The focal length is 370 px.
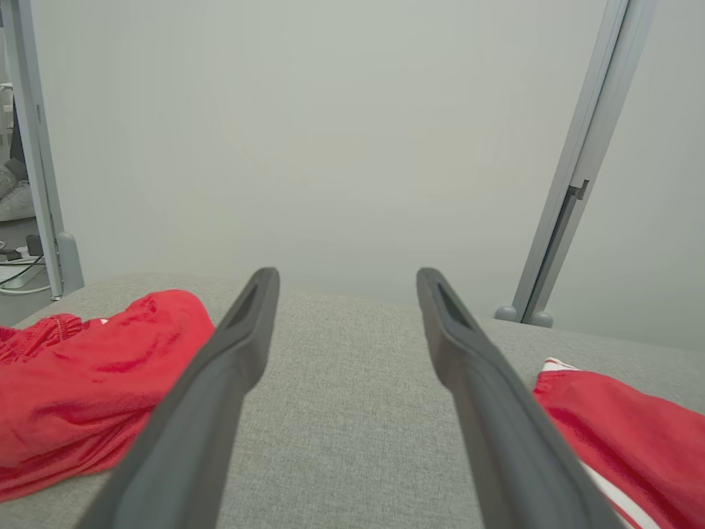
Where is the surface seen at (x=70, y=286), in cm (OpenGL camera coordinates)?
(-67.5, -5.4, -87.0)

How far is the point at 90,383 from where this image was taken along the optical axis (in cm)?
20.9

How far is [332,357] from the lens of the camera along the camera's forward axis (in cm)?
32.8

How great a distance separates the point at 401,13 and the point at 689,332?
2.611 ft

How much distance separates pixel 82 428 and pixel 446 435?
8.83 inches

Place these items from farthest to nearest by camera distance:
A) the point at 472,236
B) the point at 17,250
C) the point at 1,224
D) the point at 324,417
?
the point at 1,224
the point at 17,250
the point at 472,236
the point at 324,417

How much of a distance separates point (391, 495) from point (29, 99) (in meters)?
0.98

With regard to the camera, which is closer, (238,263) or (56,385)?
(56,385)

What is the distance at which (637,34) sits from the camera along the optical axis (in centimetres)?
51.4

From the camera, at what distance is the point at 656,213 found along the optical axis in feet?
2.00

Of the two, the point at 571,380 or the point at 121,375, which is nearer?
the point at 121,375

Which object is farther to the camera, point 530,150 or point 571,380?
point 530,150

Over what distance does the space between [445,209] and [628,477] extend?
0.51 m

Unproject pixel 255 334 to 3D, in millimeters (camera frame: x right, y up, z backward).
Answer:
(-21, -16, -82)

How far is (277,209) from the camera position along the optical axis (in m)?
0.71

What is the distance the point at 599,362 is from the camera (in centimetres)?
36.5

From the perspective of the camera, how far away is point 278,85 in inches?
24.41

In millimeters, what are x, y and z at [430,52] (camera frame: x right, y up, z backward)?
(124, 339, -567)

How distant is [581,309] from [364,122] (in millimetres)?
546

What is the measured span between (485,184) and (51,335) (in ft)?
2.02

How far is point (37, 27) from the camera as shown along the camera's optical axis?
2.093 feet

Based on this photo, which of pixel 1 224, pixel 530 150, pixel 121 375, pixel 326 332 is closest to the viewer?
pixel 121 375

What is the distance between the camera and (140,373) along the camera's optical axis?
0.24m
